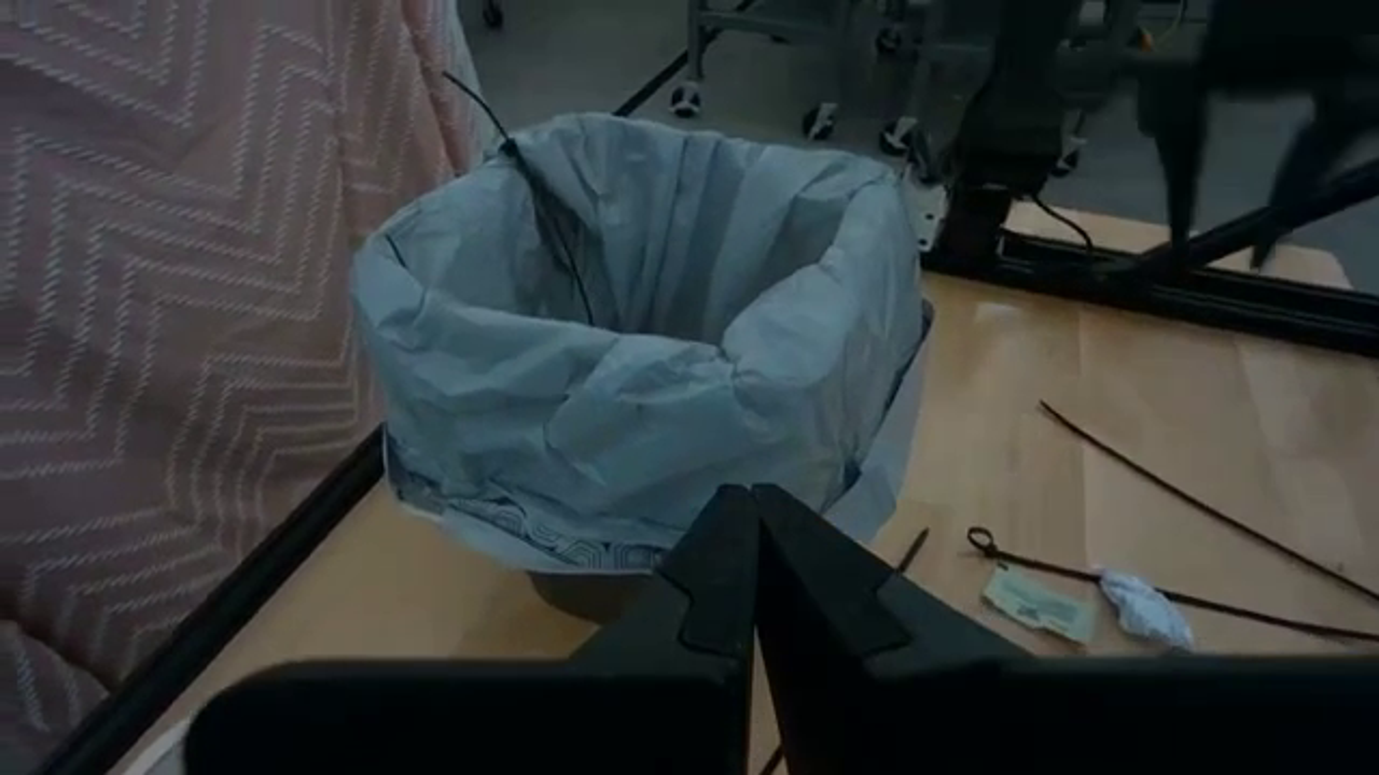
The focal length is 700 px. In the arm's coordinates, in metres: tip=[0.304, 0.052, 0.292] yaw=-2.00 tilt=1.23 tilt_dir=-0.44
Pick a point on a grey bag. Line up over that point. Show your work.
Grey bag: at (576, 427)
Spot straight below the gripper: below the picture
Error right in the picture ≈ -0.048 m
Error up in the picture ≈ 0.100 m
Picture right, in the arm's axes = (cos(yaw), sin(yaw)) = (cos(-2.00), sin(-2.00)) = (-0.416, -0.909)
Picture up, in the arm's axes = (-sin(yaw), cos(yaw)) = (0.909, -0.416)
Move = error right * picture right + error up * picture up = -0.048 * (-0.416, -0.909) + 0.100 * (0.909, -0.416) = (0.111, 0.002) m
Target = tip + move = (0.304, 0.052) + (0.111, 0.002) = (0.415, 0.054) m
Distance to move = sqrt(0.111^2 + 0.002^2) = 0.111 m
Lined up before the move (within 0.02 m)? 0.111 >= 0.02, so no
